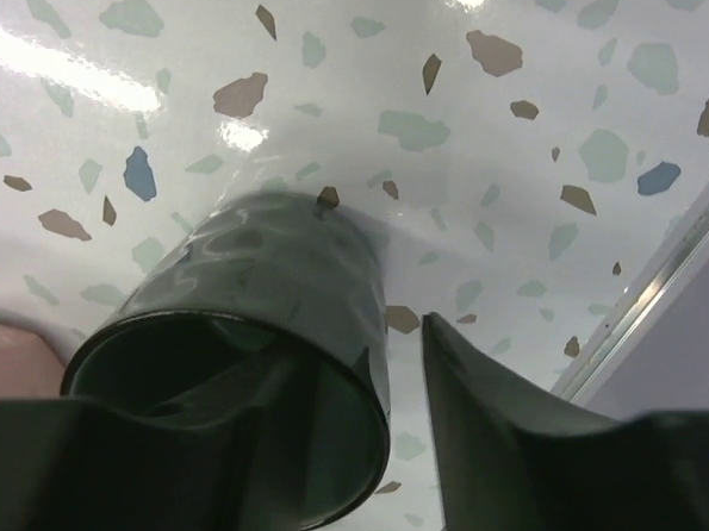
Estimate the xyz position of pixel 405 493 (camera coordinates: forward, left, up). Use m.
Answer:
(0.279, -0.031, -0.137)

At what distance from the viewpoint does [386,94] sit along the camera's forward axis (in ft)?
0.543

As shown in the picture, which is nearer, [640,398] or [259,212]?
[259,212]

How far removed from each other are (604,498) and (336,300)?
9.9cm

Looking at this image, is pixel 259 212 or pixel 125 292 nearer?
pixel 259 212

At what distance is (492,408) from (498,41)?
0.130m

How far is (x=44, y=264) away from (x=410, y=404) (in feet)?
0.601

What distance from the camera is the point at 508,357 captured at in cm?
22.2

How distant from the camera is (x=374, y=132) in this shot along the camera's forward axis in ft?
0.566

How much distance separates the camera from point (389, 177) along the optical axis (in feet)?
0.594

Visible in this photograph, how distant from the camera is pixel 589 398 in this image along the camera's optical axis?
0.243m

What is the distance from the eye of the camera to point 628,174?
174mm

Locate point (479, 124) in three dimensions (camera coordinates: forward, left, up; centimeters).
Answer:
(16.8, -4.6, 5.1)

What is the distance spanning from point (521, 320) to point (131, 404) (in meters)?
0.159

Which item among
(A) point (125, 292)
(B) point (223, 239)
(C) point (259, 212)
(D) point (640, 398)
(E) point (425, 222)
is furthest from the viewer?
(D) point (640, 398)

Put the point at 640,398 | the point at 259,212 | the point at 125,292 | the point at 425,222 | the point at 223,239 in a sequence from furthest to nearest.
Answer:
the point at 640,398
the point at 125,292
the point at 425,222
the point at 259,212
the point at 223,239

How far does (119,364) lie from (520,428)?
11.6 cm

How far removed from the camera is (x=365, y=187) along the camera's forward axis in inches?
7.22

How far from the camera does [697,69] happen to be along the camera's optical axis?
154mm

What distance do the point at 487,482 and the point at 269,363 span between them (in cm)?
5.3

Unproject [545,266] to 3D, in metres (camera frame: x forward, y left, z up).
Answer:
(0.196, -0.081, 0.000)

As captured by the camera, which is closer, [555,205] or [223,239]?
[223,239]

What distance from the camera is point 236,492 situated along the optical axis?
62 mm
